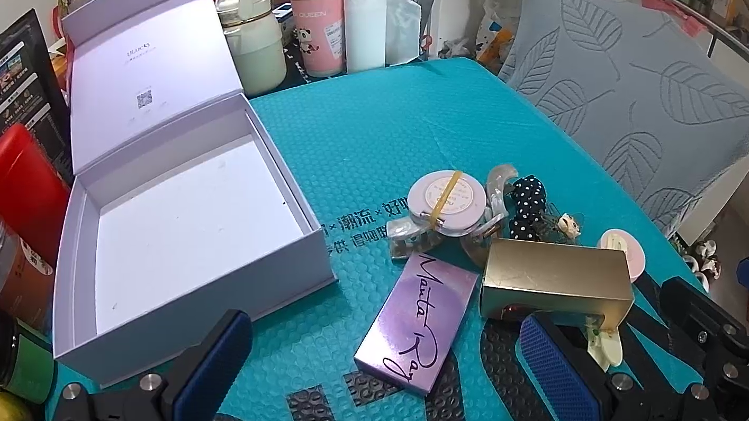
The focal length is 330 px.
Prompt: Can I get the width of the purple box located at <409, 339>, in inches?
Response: around 1.9in

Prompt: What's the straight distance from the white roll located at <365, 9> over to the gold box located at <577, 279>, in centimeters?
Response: around 40.6cm

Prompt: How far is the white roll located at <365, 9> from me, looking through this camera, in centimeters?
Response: around 37.6cm

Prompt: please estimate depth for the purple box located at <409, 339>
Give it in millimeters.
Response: around 187mm

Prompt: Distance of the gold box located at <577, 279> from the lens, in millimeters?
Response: around 172mm

